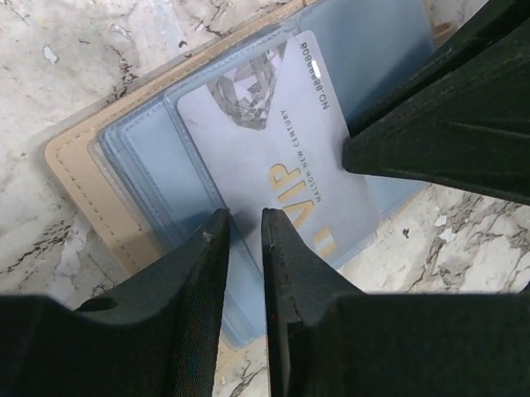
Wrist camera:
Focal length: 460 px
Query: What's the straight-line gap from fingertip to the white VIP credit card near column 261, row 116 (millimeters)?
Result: 34
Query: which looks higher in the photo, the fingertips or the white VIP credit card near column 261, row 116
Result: the white VIP credit card near column 261, row 116
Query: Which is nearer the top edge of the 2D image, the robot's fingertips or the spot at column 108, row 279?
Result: the robot's fingertips
